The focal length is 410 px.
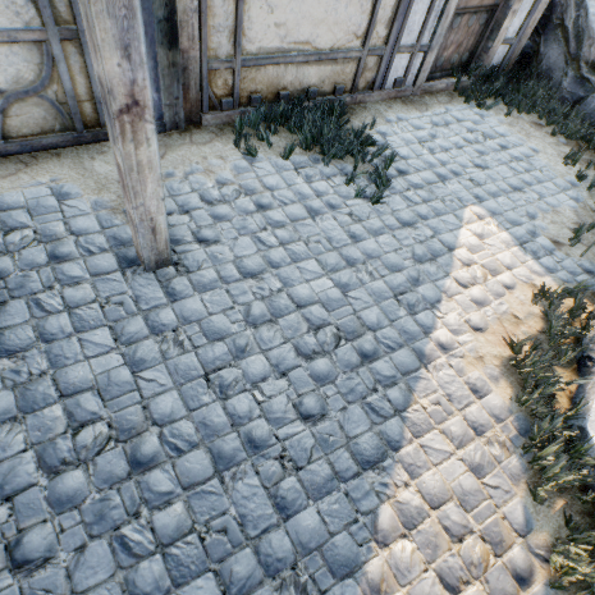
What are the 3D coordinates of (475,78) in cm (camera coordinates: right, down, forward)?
(293, -354, 702)

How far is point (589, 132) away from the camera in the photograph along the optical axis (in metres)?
6.67

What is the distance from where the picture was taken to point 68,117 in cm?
433

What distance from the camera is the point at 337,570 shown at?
255 centimetres

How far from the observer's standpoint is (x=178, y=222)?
4.16 meters

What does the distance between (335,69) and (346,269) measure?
2.97 metres

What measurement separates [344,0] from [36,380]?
197 inches

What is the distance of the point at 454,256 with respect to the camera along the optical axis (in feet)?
15.1

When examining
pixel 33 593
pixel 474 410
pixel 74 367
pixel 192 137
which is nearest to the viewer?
pixel 33 593

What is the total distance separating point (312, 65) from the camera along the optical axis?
5.36 m

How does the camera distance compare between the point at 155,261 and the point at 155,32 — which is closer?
the point at 155,261

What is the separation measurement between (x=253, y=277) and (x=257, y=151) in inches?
72.0

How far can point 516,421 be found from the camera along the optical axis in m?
3.45

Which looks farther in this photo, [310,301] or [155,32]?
[155,32]

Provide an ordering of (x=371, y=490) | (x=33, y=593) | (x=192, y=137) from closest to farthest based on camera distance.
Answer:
1. (x=33, y=593)
2. (x=371, y=490)
3. (x=192, y=137)

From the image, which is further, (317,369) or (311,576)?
(317,369)

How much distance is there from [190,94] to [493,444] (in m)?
4.73

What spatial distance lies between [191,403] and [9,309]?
1633 mm

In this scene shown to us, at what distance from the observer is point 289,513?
2.71 metres

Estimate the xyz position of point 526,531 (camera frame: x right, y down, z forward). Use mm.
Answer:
(1743, 1784, 2895)

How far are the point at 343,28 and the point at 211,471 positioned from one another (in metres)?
5.14

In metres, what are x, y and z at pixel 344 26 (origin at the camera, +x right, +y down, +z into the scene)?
(0.57, -3.17, 5.19)

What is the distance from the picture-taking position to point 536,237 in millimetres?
5070
